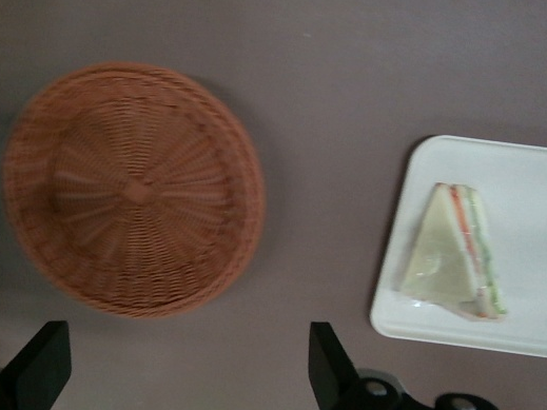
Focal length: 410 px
**If the image is split into two equal columns numbered 0 and 1 from the right, which holds the tray at pixel x=513, y=176, column 0 or column 1?**
column 0

**If we cropped this photo down to only its left half, would the tray at pixel x=513, y=176 still be in it?**
no

